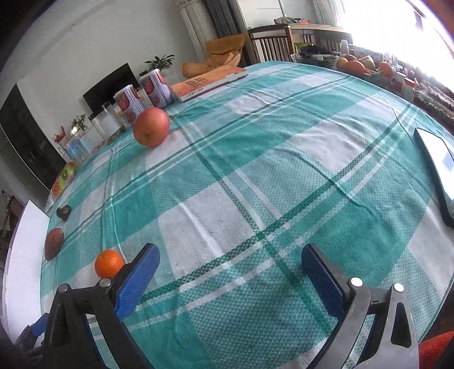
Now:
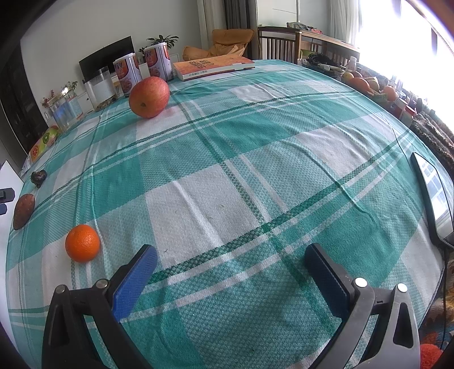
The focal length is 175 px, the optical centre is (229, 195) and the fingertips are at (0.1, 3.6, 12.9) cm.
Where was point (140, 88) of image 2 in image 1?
[141, 120]
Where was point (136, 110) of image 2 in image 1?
[141, 141]
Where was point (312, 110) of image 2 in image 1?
[305, 108]
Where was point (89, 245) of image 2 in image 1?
[114, 265]
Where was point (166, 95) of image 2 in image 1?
[166, 123]
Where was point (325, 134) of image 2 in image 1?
[319, 131]
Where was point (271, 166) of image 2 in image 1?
[265, 175]
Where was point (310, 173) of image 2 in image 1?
[302, 175]
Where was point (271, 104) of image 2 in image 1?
[264, 111]
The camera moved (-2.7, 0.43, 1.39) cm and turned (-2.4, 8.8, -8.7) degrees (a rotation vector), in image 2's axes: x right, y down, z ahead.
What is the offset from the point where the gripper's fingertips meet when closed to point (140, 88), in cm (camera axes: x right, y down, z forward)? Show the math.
In image 1: (141, 120)
Lens distortion: too large to triangulate
Depth by eye ≈ 19.8 cm
Right of the camera ≈ -13.2 cm
Down from the camera ≈ -15.8 cm
From the fingertips = (right, down, depth) - fingertips = (-13.2, -15.8, 19.8) - (0.1, 3.6, 12.9) = (-13.3, -19.4, 6.9) cm
Is that point where the fingertips would close? no
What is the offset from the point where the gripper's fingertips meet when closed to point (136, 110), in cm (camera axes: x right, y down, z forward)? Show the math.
In image 1: (141, 141)
Lens distortion: too large to triangulate
Depth by eye ≈ 21.8 cm
Right of the camera ≈ -14.4 cm
Down from the camera ≈ -13.2 cm
From the fingertips = (right, down, depth) - fingertips = (-14.4, -13.2, 21.8) - (0.1, 3.6, 12.9) = (-14.5, -16.8, 8.9) cm
Is that point where the fingertips would close? no
